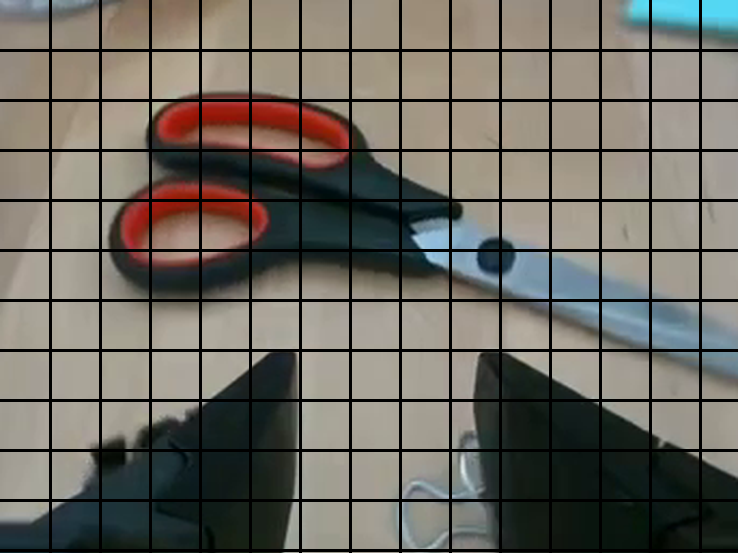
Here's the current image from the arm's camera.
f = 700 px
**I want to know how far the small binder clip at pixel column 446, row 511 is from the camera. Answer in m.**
0.152

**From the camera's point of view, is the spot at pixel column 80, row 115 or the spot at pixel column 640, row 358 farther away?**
spot at pixel column 80, row 115

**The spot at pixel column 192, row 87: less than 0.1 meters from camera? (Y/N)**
N

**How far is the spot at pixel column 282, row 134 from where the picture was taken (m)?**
0.217

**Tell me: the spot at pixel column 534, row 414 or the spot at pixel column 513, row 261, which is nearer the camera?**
spot at pixel column 534, row 414

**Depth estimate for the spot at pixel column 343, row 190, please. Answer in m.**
0.196

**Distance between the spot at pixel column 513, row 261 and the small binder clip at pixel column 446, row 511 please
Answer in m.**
0.066

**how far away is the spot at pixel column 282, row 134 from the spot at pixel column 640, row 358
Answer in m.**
0.120

